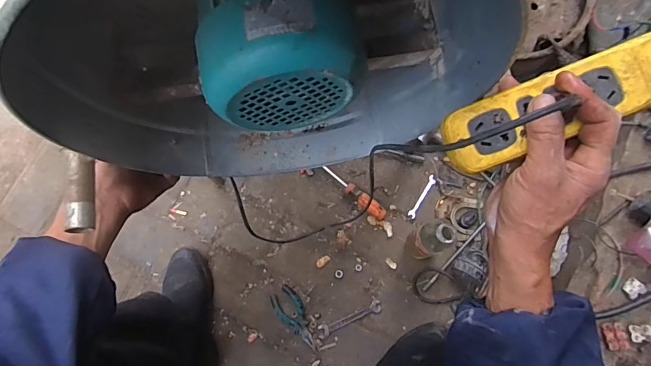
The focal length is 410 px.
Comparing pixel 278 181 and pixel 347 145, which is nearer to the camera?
pixel 347 145

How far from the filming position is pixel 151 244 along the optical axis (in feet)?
3.063

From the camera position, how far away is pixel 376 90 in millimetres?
519

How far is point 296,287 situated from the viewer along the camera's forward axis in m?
0.907

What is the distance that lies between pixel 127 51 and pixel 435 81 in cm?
33.9

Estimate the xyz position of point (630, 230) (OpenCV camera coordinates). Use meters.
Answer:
(0.571, 0.089, 0.769)

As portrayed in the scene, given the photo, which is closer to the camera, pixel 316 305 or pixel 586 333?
pixel 586 333

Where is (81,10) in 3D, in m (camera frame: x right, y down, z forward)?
(-0.235, -0.167, 0.396)

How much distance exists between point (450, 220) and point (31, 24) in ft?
2.689

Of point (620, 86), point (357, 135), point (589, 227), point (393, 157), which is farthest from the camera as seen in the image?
point (393, 157)

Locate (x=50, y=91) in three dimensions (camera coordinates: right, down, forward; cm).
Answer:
(-23.8, -8.0, 35.5)

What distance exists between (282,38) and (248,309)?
0.732m

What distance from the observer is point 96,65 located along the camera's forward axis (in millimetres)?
421

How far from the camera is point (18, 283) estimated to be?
1.197 ft

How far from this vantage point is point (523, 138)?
0.331 metres

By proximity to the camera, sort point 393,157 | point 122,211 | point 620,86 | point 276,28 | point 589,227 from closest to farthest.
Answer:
point 276,28 < point 620,86 < point 122,211 < point 589,227 < point 393,157

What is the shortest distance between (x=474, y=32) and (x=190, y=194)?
747mm

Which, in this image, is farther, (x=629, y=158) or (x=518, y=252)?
(x=629, y=158)

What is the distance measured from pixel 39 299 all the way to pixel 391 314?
2.225ft

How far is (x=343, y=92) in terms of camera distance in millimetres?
351

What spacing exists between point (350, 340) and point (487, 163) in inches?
25.67

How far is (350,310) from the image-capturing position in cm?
89.3

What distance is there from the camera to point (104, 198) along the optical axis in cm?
45.0
